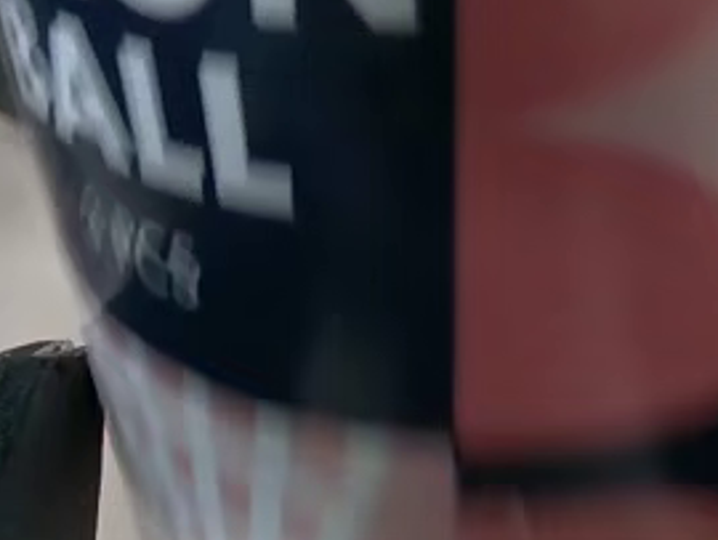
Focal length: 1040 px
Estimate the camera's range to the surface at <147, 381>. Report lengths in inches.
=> 2.9 inches.
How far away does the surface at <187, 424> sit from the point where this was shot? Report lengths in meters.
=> 0.073 meters.
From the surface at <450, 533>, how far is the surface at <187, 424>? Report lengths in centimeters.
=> 2.0 centimeters.
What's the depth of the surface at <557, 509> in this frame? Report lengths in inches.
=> 2.6 inches.
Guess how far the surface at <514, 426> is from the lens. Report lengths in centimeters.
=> 6.3 centimeters.
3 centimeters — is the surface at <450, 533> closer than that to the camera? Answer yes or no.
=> No.
